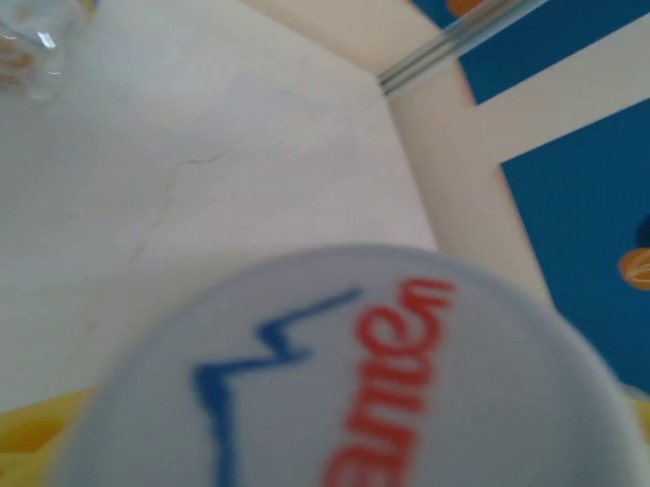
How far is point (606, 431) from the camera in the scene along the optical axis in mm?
70

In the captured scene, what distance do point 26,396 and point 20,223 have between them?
96 mm

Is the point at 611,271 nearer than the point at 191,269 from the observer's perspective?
No

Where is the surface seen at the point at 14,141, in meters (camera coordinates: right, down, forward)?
(-0.189, -0.062, 0.240)

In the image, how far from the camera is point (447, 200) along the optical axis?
29.09 inches

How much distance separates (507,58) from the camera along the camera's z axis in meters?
0.664

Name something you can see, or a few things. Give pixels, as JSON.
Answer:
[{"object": "white cap", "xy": [345, 366]}]

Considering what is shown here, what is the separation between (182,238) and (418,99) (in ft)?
1.979

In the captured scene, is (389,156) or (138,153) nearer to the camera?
(138,153)

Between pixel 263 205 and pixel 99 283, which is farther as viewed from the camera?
pixel 263 205

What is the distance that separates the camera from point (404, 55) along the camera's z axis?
719 mm

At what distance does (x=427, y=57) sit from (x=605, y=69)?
0.914 ft

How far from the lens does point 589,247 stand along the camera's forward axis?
1.995 feet

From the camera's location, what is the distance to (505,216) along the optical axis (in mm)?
679

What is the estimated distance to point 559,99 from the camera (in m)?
0.624

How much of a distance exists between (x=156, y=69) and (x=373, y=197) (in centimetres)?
32.0

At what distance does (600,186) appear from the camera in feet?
1.959

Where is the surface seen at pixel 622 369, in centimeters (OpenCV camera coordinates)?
(44.3, 19.0, 59.1)
